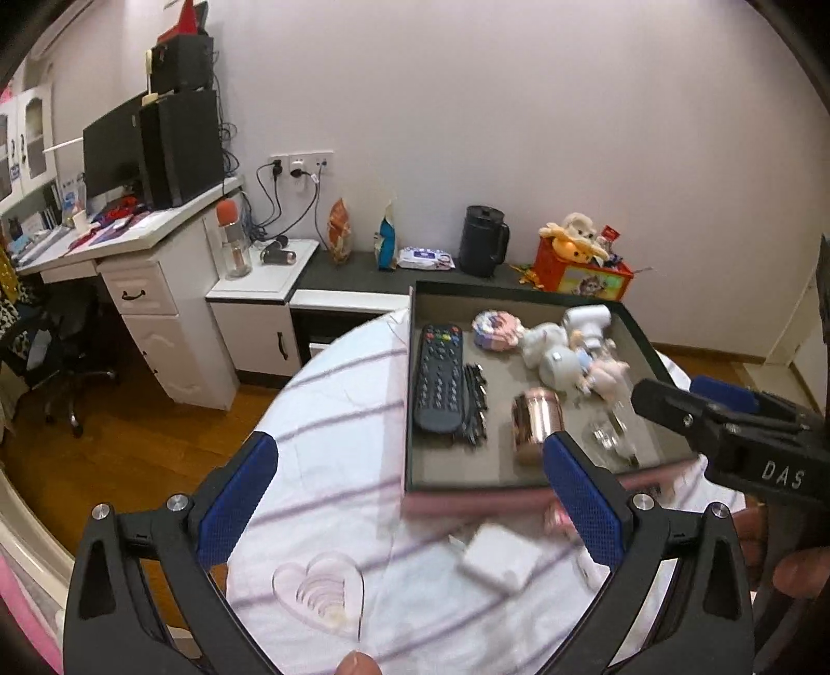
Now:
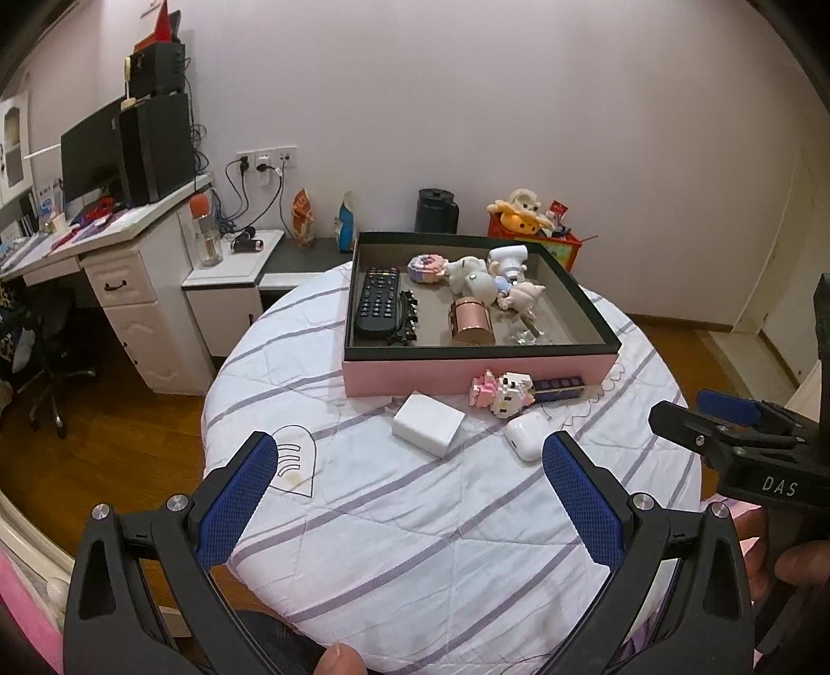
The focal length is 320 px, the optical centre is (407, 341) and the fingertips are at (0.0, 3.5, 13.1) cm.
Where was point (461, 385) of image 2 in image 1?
[538, 507]
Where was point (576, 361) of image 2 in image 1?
[661, 474]
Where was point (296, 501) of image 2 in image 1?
[341, 642]
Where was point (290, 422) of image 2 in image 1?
[332, 548]
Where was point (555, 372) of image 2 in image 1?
[637, 486]
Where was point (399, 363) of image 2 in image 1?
[470, 495]
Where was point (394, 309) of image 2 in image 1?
[460, 396]
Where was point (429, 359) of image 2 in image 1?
[506, 490]
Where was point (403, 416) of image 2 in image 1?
[472, 556]
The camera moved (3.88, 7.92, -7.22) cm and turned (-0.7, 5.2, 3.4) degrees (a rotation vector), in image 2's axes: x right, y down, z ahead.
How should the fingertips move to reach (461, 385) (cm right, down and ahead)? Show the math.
Match in image 1: (538, 507)
Lens distortion: too large to triangulate
Estimated depth ≈ 29.0 cm
Right of the camera ≈ 5.1 cm
Down from the camera ≈ 4.0 cm
From the fingertips = (right, down, depth) − fingertips = (5.1, 4.0, 29.0) − (0.0, 3.5, 13.1) = (5.1, 0.5, 15.9) cm
Between the fingers? no
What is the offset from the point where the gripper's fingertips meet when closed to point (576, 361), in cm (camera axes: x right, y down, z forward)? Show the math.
Match in image 1: (661, 474)
Lens distortion: too large to triangulate
Estimated depth ≈ 28.6 cm
Right of the camera ≈ 16.9 cm
Down from the camera ≈ 2.0 cm
From the fingertips = (right, down, depth) − fingertips = (16.9, 2.0, 28.6) − (0.0, 3.5, 13.1) = (16.9, -1.5, 15.5) cm
Between the fingers? no
